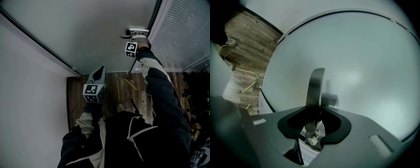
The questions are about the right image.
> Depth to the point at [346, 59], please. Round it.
14 cm
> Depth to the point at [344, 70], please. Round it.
14 cm
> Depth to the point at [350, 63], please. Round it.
13 cm
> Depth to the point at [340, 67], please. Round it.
14 cm
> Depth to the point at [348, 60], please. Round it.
14 cm
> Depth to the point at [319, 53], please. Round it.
18 cm
